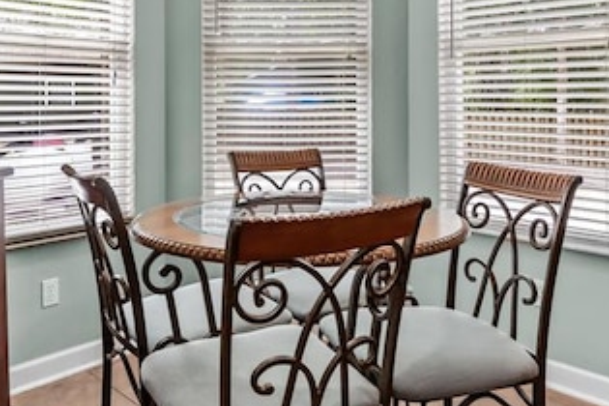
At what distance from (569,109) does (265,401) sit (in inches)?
78.0

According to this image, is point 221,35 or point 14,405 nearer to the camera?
point 14,405

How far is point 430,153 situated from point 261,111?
885 mm

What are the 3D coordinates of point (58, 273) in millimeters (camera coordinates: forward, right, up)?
(2798, -1122, -312)

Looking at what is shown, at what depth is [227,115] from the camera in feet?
10.3

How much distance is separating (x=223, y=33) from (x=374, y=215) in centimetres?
215

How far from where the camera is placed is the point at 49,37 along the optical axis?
2616 millimetres

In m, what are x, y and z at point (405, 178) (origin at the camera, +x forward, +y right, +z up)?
(3.22, 0.52, 0.14)

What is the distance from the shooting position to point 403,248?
133 cm

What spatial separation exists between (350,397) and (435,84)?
2.00 meters

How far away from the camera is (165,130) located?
10.3ft

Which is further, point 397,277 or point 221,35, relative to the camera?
point 221,35

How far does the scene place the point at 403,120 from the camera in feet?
10.4

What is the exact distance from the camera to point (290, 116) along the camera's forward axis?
3137mm

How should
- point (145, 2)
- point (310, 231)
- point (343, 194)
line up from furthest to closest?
point (145, 2) → point (343, 194) → point (310, 231)

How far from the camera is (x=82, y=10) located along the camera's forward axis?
2.72 m

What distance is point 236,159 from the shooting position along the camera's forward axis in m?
2.69

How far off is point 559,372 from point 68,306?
7.23ft

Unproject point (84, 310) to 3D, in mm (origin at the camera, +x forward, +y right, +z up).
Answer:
(2916, -1040, -492)

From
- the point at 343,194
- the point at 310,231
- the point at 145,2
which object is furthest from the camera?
the point at 145,2

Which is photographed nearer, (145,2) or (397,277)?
(397,277)

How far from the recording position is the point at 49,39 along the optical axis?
2.62 metres

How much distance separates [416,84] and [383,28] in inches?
13.3
